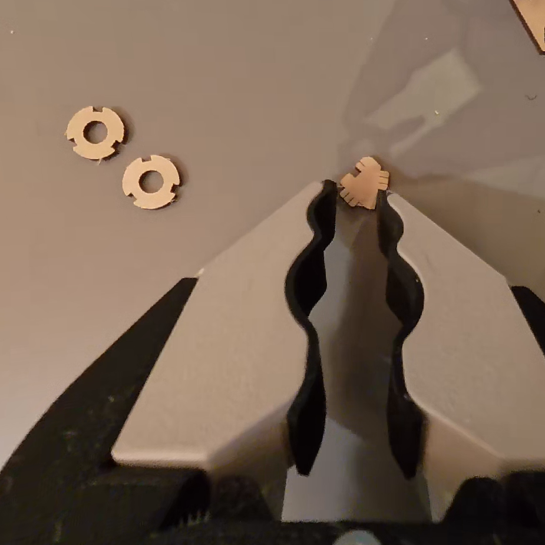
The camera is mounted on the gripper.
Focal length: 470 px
how far the surface at (380, 360) from the surface at (96, 319)
Give it in inches. Just the number.
Answer: 3.5
how far the surface at (392, 110) from the surface at (127, 481)
Give it in inches. Just the number.
Answer: 5.1
how far the surface at (197, 241) from the surface at (259, 203)
Give it in inches. Just the number.
Answer: 0.9
